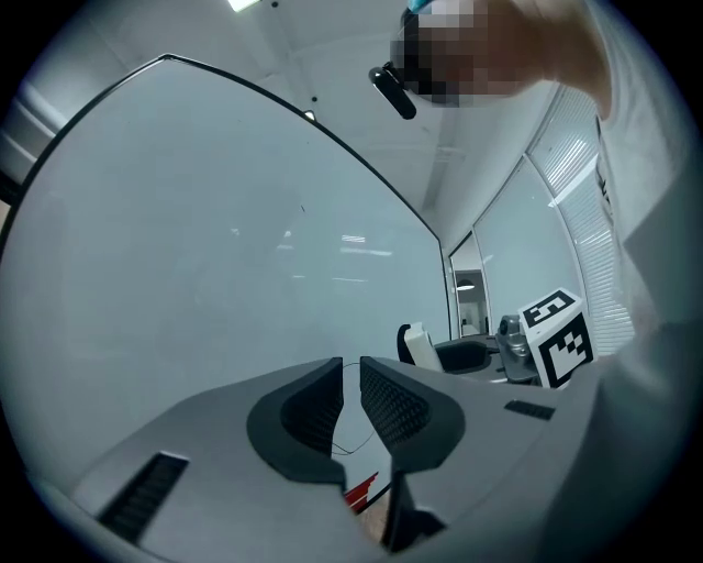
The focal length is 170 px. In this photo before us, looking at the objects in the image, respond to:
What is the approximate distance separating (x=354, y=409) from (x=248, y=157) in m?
0.444

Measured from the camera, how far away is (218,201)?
0.517 feet

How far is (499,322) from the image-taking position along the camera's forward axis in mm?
1290

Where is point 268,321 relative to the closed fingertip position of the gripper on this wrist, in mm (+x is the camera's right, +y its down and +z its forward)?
(-109, -3, 77)

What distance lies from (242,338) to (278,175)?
237 millimetres

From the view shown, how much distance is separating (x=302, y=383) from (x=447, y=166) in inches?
114.73

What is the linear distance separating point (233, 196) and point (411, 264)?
481 mm

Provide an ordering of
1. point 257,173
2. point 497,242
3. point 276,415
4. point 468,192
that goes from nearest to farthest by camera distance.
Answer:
1. point 276,415
2. point 257,173
3. point 497,242
4. point 468,192

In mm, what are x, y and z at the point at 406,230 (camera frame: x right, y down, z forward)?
(188, -168, 531)

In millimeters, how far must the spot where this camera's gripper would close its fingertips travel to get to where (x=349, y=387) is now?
196

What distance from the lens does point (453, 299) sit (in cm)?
233.2

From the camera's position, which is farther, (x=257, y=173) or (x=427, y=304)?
(x=427, y=304)

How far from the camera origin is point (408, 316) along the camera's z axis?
1.433ft

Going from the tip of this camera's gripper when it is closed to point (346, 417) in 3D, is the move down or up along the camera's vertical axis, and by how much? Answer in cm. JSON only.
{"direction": "down", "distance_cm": 18.1}

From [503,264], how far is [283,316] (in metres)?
1.826

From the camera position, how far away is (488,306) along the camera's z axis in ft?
4.811

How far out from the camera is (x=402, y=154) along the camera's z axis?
1.850 metres

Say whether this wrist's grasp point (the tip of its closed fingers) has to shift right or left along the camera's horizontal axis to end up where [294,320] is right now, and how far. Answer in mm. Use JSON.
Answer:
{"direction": "left", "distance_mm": 83}

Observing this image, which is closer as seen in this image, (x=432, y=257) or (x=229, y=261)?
(x=229, y=261)

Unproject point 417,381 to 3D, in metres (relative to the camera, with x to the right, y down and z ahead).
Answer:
(0.031, 0.047, 0.067)

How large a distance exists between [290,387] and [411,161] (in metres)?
2.673

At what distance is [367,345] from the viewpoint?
30.4 cm

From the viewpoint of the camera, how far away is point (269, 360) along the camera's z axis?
0.584ft

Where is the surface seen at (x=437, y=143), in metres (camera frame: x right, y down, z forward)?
(1.105, -1.751, 1.621)

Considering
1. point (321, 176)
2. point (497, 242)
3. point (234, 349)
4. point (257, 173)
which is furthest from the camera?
point (497, 242)

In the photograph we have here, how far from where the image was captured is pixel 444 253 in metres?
2.514

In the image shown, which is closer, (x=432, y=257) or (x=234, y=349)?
(x=234, y=349)
